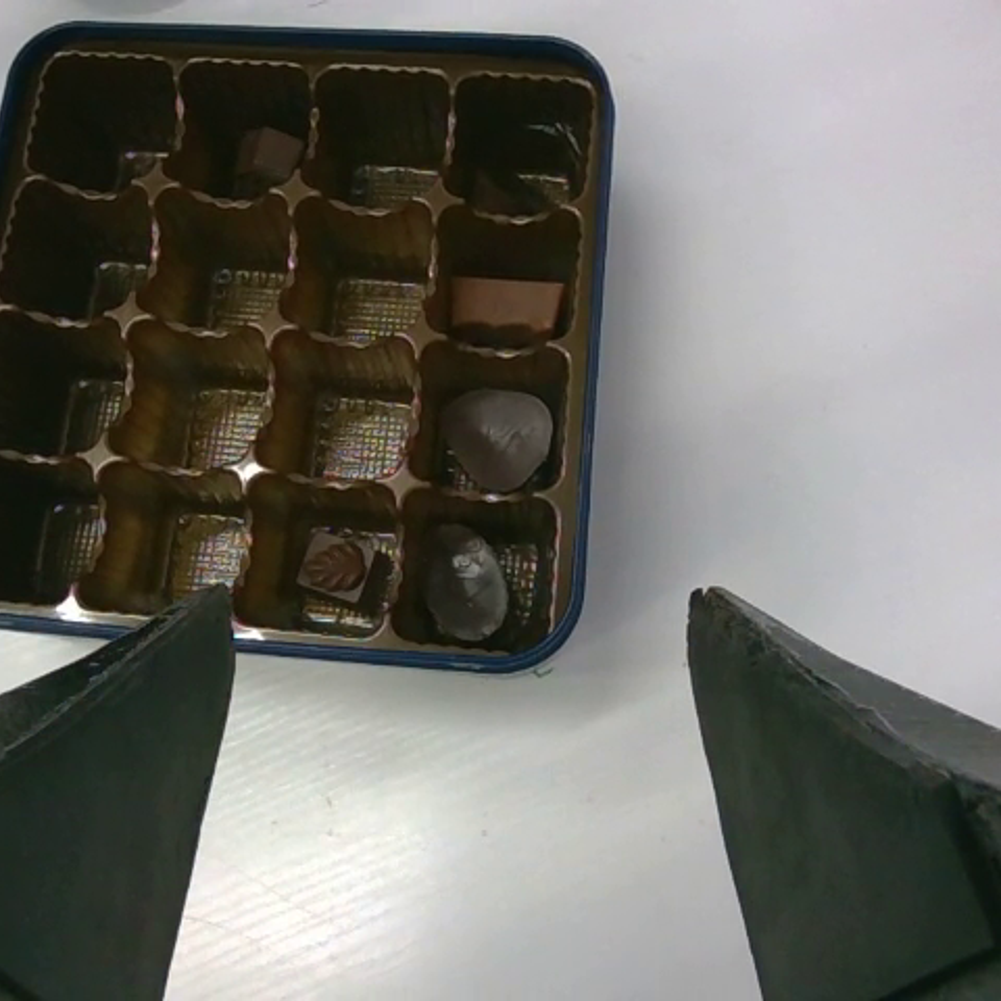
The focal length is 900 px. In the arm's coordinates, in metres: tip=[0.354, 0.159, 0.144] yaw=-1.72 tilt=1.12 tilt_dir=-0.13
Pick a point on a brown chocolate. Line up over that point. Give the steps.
Brown chocolate: pixel (499, 303)
Spot straight below the gripper: (470, 645)
Offset right in the image ≈ 0.008 m
Offset up in the image ≈ 0.107 m
Image right, in the arm's axes = (cos(yaw), sin(yaw)) = (cos(-1.72), sin(-1.72)) = (-0.149, -0.989)
Image up, in the arm's axes = (-sin(yaw), cos(yaw)) = (0.989, -0.149)
Move = offset right × image right + offset up × image up = 0.008 × (-0.149, -0.989) + 0.107 × (0.989, -0.149) = (0.105, -0.024) m
Target = tip + move = (0.354, 0.159) + (0.105, -0.024) = (0.459, 0.135) m
Distance to move = √(0.105² + (-0.024)²) = 0.108 m
Already lined up (within 0.02 m)? 0.108 ≥ 0.02, so no
